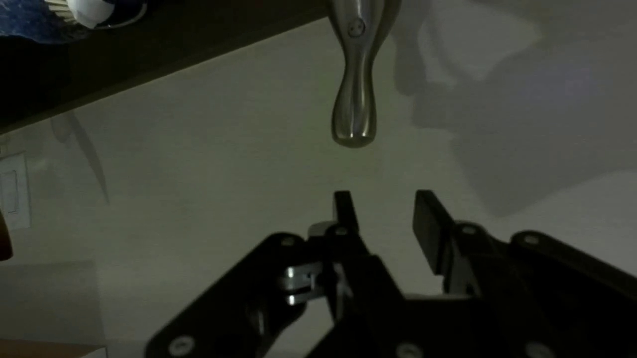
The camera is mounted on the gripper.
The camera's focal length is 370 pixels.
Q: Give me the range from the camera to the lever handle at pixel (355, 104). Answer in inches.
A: Approximately 8.0 inches.
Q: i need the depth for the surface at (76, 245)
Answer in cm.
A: Roughly 51.0 centimeters.
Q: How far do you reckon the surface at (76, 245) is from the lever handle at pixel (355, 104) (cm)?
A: Roughly 49.1 centimeters.
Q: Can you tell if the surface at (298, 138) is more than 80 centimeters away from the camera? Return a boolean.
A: false
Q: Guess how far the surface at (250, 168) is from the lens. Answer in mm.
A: It's roughly 389 millimeters from the lens.
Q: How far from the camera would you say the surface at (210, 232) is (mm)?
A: Roughly 410 millimeters from the viewpoint.
